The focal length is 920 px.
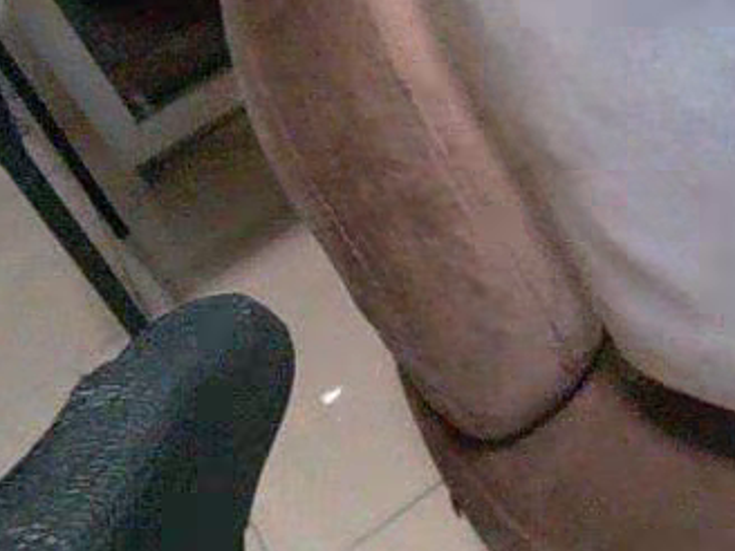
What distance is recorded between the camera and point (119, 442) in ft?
0.23

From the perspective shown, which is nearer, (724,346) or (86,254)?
(724,346)

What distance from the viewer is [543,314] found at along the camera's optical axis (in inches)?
20.36

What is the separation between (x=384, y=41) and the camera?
492mm

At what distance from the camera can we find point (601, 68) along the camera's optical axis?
13.76 inches

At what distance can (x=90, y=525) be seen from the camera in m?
0.07

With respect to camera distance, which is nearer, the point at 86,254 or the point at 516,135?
the point at 516,135

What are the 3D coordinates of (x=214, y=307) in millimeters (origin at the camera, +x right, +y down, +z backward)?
(-15, 3, -93)

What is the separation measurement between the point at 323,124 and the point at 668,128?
195 millimetres

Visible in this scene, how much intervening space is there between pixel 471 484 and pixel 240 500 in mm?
546

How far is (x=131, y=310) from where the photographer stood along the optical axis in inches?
35.89

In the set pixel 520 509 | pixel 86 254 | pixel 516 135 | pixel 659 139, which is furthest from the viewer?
pixel 86 254

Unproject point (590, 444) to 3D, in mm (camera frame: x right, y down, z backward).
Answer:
(141, 107, -565)

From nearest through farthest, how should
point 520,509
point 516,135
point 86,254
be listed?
point 516,135 < point 520,509 < point 86,254

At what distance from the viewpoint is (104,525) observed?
66 mm

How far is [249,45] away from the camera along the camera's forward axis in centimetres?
51.5

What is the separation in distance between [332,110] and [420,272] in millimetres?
95

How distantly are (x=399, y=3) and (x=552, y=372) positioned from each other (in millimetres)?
231

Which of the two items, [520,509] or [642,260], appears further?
[520,509]

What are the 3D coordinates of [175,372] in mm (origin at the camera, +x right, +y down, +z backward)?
(-15, 8, -77)

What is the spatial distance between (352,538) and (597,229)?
26.40 inches

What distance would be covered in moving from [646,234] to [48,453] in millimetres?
360

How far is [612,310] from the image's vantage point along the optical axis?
18.15 inches
